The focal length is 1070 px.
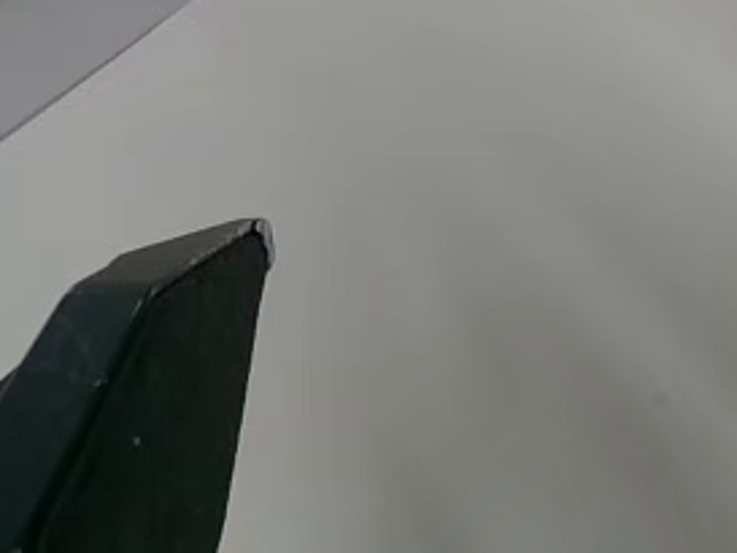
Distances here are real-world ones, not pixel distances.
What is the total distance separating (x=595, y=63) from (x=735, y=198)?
0.161 feet

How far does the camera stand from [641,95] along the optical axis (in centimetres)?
22.1

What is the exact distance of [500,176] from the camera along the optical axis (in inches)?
8.85

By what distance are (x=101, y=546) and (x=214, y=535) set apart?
20mm

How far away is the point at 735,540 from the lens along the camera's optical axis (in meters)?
0.172

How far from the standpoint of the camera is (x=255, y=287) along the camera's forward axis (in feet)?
0.340

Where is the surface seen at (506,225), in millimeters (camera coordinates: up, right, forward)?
(11, 29, 218)

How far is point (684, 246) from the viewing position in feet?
0.658

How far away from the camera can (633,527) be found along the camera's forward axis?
181 mm

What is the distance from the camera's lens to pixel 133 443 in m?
0.075

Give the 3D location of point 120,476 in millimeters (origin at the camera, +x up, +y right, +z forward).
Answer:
(-13, -16, 73)

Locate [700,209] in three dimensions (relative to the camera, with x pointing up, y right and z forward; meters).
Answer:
(0.013, 0.065, 0.203)

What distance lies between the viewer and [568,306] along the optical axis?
20.4 centimetres

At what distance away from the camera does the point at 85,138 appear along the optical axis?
0.916 feet

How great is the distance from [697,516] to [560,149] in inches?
3.27
